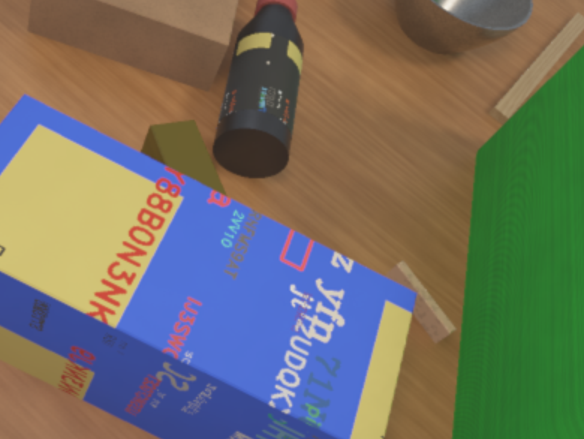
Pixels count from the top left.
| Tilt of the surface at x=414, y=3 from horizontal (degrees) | 70 |
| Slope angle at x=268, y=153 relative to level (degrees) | 90 |
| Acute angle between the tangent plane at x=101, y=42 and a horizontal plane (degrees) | 90 |
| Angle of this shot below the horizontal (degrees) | 51 |
